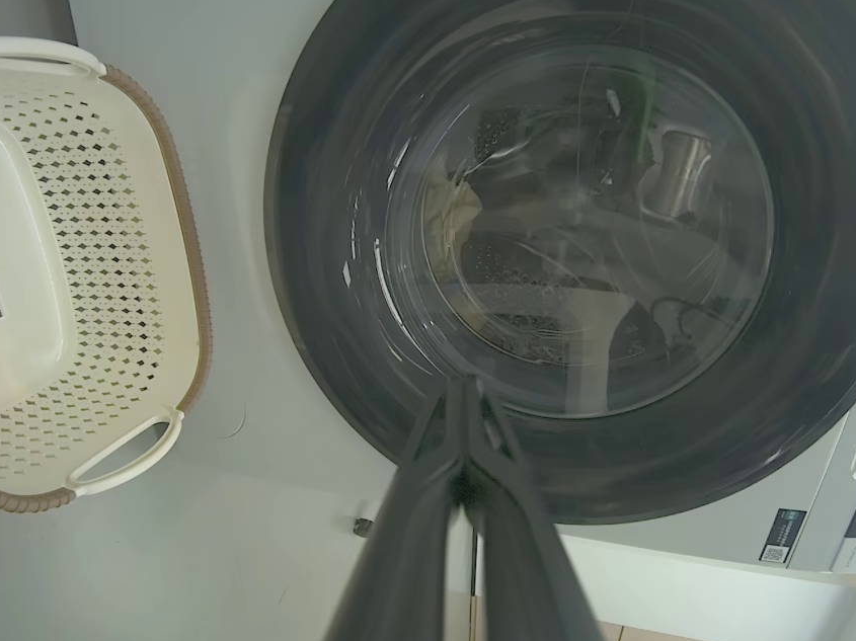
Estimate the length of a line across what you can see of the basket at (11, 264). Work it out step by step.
Physical span ~ 29.0 cm
Edge pixels: (11, 36), (11, 511)
Span in pixels = 511 - 36 = 475 px
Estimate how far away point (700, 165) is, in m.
0.37
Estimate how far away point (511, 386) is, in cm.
47.3
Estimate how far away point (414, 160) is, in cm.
42.1
